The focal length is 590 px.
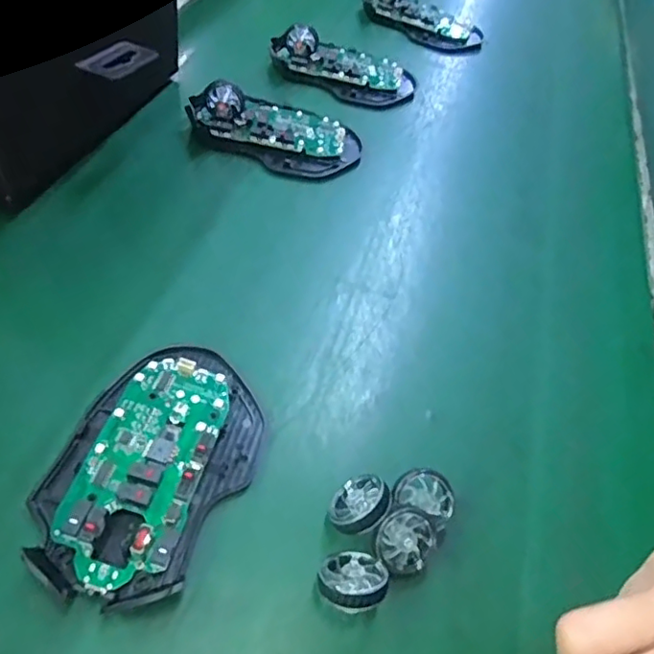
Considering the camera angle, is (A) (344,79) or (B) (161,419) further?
(A) (344,79)

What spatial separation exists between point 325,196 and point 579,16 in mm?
553

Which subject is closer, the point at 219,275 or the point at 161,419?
the point at 161,419

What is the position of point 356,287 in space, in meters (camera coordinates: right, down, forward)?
(0.017, -0.023, 0.335)

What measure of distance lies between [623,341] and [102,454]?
294mm

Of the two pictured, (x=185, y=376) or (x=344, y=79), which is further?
(x=344, y=79)

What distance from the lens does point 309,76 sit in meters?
0.47

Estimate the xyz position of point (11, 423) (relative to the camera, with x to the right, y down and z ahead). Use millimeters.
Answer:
(-139, 42, 259)

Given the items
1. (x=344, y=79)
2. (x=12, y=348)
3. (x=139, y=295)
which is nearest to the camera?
(x=12, y=348)

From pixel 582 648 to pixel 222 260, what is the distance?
248 millimetres

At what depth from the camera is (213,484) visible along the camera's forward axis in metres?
0.24

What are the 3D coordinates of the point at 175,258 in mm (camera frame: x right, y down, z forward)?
(-85, -38, 329)

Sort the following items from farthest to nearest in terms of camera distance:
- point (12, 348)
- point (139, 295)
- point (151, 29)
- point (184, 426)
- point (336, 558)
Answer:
point (151, 29), point (139, 295), point (12, 348), point (184, 426), point (336, 558)

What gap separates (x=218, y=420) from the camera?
0.843 ft

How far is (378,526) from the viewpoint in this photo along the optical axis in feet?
0.76

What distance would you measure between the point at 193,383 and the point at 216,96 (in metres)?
0.22

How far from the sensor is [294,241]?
1.167 ft

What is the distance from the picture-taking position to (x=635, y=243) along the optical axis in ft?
1.37

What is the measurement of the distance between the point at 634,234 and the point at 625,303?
79 millimetres

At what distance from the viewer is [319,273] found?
34.4 cm

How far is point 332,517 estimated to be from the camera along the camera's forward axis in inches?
9.40

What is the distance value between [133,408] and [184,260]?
0.347 feet

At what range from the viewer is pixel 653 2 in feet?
2.46
